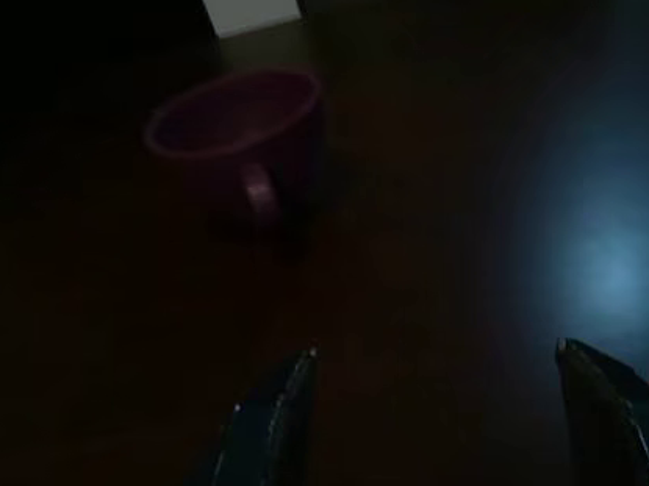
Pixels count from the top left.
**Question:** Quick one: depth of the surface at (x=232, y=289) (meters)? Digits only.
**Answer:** 0.334

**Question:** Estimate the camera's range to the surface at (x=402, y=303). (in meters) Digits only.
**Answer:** 0.289

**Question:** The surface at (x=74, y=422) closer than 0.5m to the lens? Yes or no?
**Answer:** yes

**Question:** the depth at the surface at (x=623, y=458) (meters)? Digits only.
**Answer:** 0.074

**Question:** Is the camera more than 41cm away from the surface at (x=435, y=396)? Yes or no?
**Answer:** no

